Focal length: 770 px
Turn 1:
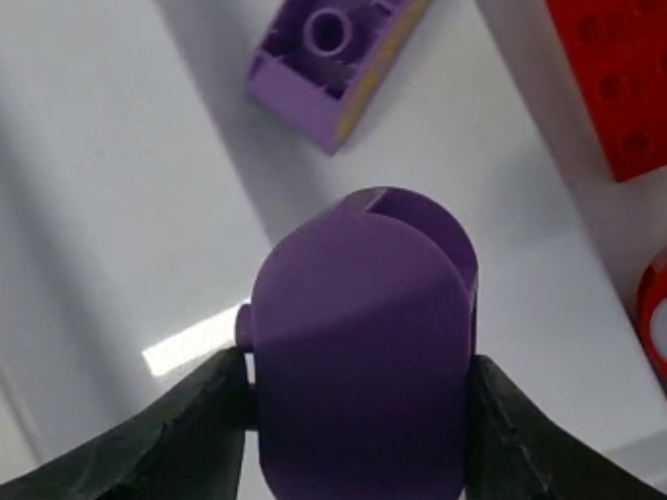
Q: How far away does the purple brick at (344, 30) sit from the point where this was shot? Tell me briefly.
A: Around 22.3 centimeters.
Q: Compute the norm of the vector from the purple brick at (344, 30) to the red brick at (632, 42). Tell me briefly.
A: That's roughly 7.9 centimeters.
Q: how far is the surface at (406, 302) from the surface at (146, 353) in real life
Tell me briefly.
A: roughly 16.7 centimeters
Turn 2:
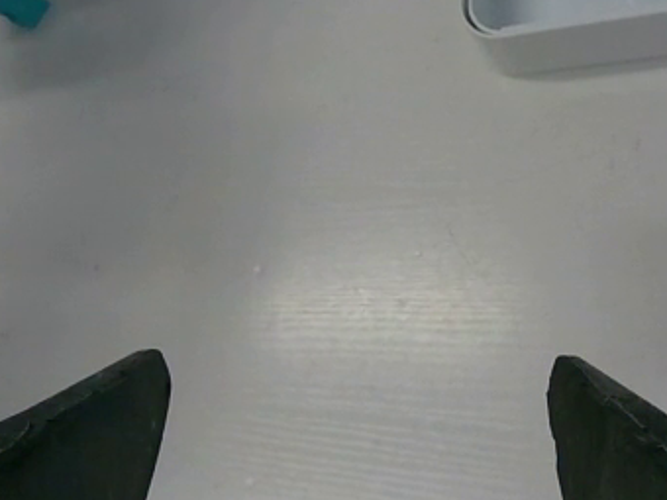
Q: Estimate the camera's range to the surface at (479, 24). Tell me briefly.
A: Roughly 33.4 centimeters.
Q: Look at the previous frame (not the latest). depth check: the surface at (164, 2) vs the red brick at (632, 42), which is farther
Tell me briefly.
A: Probably the surface at (164, 2).
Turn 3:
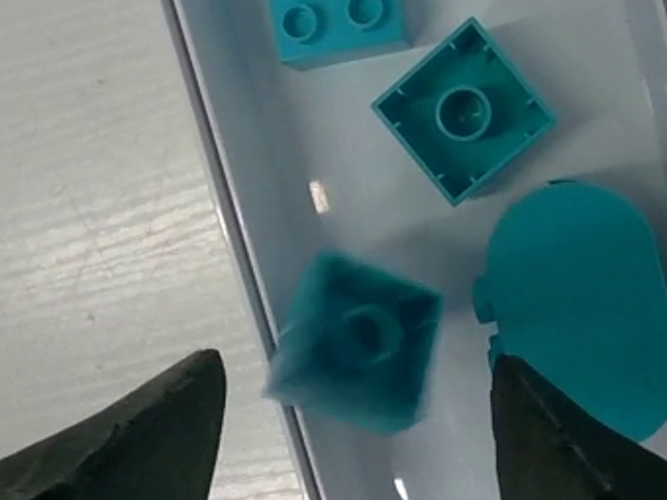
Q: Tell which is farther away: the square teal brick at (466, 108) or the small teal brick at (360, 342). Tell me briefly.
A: The square teal brick is the farther one.
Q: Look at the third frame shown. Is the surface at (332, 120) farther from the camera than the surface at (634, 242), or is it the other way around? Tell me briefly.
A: The surface at (332, 120) is the farther one.
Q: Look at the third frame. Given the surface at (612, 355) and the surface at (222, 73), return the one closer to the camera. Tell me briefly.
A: The closer one is the surface at (612, 355).
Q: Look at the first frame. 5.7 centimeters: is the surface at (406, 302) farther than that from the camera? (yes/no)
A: Yes.
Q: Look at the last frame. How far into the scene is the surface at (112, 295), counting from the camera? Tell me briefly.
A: 23.6 centimeters.
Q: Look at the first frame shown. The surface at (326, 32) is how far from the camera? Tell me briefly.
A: The camera is 22.5 centimeters from the surface at (326, 32).
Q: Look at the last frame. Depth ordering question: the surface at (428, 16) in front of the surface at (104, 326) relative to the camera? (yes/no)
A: Yes.
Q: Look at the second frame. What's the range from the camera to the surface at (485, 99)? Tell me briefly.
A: Depth: 36.9 centimeters.
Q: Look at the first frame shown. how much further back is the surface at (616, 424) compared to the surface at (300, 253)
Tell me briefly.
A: 9.0 centimeters farther.
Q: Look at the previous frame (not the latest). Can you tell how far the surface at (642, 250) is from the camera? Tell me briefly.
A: I'd say 32.4 centimeters.
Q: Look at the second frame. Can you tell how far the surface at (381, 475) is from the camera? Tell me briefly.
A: I'd say 35.5 centimeters.
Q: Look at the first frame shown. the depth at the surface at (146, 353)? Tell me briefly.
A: Approximately 27.8 centimeters.
